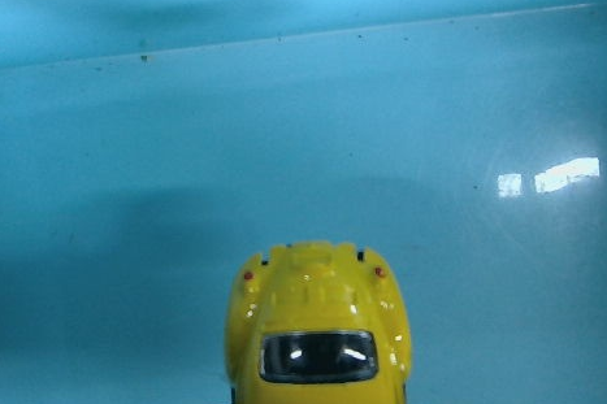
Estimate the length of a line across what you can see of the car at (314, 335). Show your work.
True size ≈ 4.4 cm
Endpoints: (225, 335), (410, 335)
Size in pixels = 410 - 225 = 185 px
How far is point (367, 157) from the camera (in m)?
0.233
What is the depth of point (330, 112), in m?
0.233
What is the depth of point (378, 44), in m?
0.232
